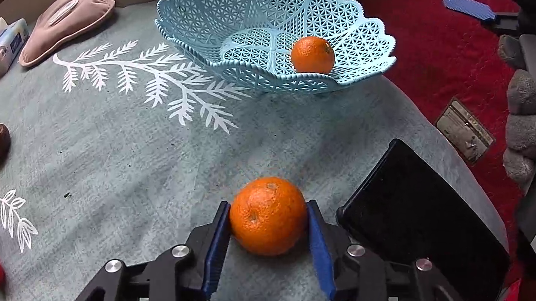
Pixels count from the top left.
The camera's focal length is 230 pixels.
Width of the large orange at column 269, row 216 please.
0.038 meters.
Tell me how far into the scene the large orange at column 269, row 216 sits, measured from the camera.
0.101 meters.
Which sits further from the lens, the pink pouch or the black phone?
The pink pouch.
